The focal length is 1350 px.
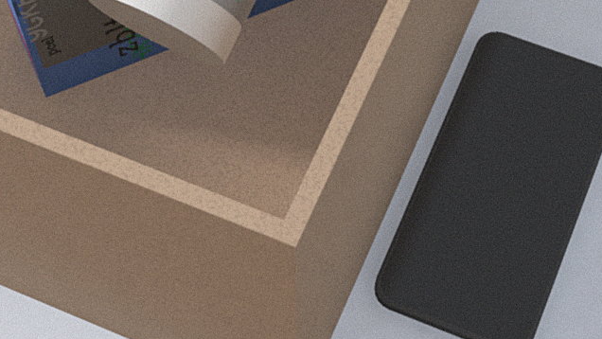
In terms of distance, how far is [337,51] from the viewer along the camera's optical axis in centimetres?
61.0

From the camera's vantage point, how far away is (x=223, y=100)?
600 mm

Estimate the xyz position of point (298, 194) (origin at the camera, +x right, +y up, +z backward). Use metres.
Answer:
(-0.001, -0.007, -0.395)

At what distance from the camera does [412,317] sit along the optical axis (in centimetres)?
55.5

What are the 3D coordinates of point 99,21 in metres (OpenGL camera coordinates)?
(-0.085, 0.062, -0.568)

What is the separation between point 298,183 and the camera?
1.908 ft

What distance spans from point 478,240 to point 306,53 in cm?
11.8

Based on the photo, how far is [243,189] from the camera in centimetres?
58.0

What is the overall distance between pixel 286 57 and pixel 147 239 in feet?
0.633

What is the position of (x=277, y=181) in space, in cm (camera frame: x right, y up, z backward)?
(-1.0, -0.5, -58.2)

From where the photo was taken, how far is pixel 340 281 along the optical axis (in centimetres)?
51.5

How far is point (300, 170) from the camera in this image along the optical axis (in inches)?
23.00

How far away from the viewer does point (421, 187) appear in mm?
575

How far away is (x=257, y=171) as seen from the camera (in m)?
0.584

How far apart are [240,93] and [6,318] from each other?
142 mm
